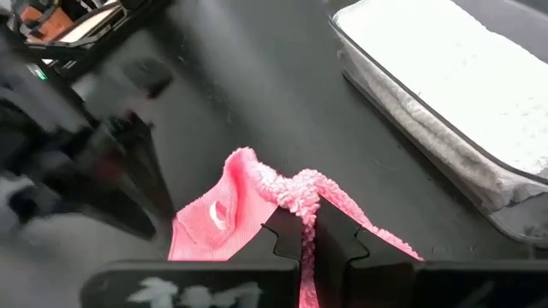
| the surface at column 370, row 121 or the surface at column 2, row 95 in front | surface at column 2, row 95 |
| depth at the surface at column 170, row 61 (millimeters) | 426 |
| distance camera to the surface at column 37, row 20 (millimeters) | 1936 |
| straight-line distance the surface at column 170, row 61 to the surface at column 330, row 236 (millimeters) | 430 |
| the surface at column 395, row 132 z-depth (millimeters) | 238 |
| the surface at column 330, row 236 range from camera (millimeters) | 70 |
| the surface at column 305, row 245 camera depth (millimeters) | 85 |
